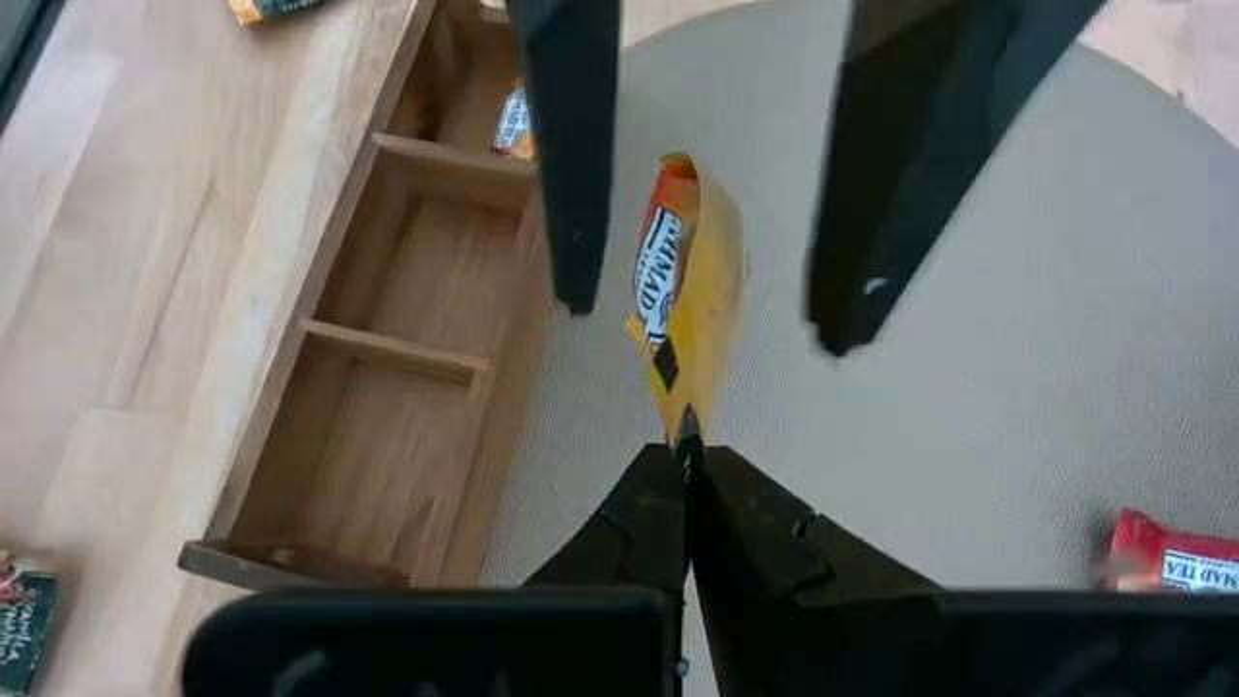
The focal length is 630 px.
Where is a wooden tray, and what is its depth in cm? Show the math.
Location: (359, 500)
Endpoints: (308, 275), (530, 372)
Size in pixels = sqrt((530 - 308)^2 + (372 - 275)^2) = 242 px
Real size: about 8.5 cm
Depth = focal length * real size / size in pixels = 630 * 8.5 / 242 = 22.1 cm
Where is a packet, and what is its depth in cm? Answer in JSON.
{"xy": [1164, 560], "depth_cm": 21.3}
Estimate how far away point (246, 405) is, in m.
0.26
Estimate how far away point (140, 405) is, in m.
0.26
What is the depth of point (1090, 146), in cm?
26.9
